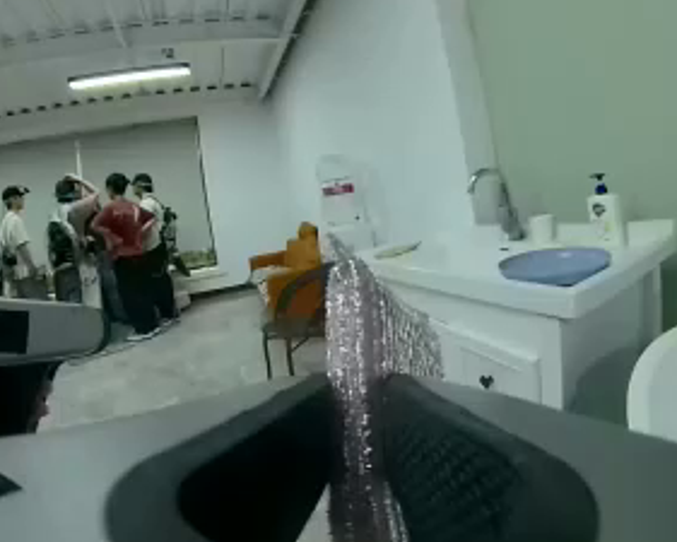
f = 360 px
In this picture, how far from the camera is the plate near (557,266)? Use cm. 79.6 cm
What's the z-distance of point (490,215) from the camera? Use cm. 143.1 cm
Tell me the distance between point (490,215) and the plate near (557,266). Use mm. 681 mm
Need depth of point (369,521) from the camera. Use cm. 11.2 cm
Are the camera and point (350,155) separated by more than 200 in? No
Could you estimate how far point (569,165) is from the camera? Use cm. 108.2 cm
